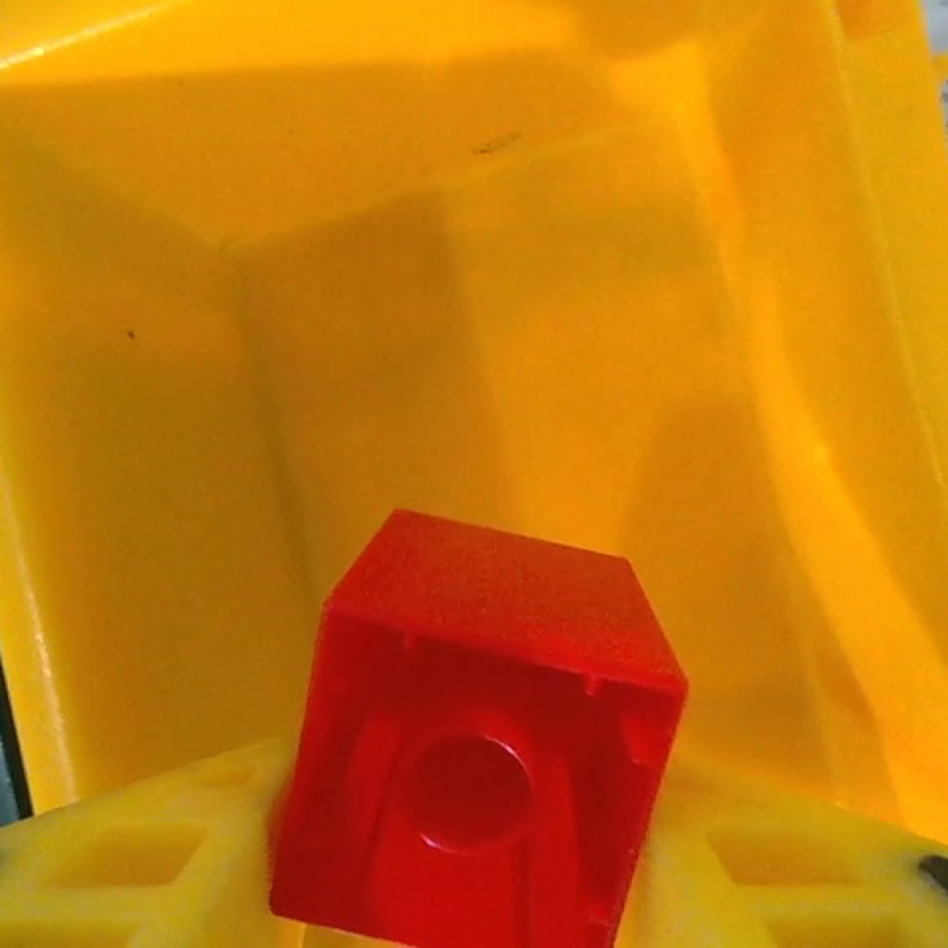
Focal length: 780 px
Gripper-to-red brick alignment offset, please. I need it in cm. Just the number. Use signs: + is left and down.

[-0.2, -2.2]

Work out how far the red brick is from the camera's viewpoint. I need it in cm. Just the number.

7.0

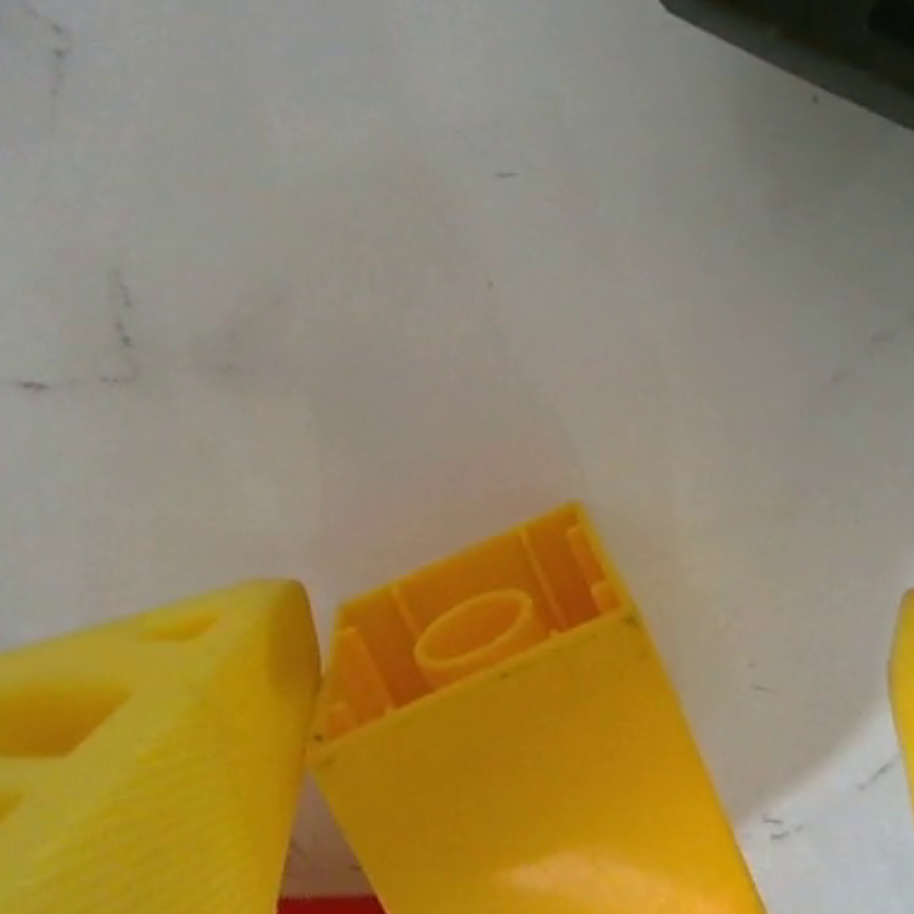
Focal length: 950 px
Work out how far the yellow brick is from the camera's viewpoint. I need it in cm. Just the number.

8.2

